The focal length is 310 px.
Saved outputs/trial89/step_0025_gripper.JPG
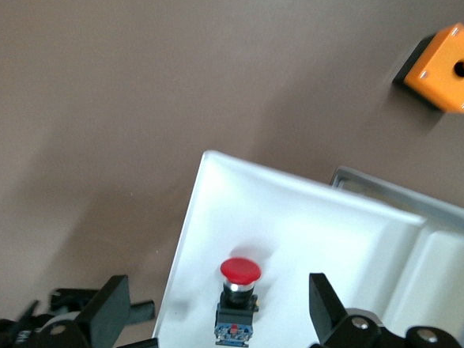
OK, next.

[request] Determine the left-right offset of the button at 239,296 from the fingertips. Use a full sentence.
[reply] The off-center distance of the button at 239,296 from the gripper centerline is 0.012 m right.
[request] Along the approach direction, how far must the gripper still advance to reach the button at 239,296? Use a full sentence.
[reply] Depth-wise, along the approach, the button at 239,296 lies in front of the fingers by 0.105 m.
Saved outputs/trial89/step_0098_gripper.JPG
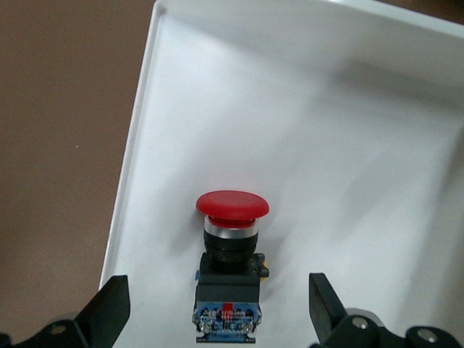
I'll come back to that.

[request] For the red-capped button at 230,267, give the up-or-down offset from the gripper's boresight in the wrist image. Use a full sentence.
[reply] According to the wrist camera, the red-capped button at 230,267 sits relative to the claw's center line at 0.009 m up.
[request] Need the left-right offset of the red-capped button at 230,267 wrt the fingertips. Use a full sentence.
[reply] The lateral move that lines the hand up with the red-capped button at 230,267 is 0.006 m right.
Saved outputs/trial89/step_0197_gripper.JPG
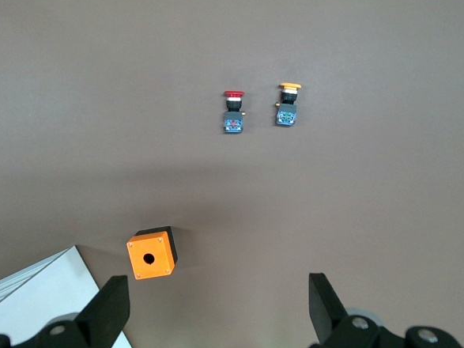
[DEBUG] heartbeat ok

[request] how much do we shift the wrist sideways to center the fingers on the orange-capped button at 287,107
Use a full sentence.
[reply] Taken left-right from the claw, the orange-capped button at 287,107 is located 0.104 m right.
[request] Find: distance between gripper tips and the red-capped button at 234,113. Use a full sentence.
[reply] The separation between the fingertips and the red-capped button at 234,113 measures 0.437 m.
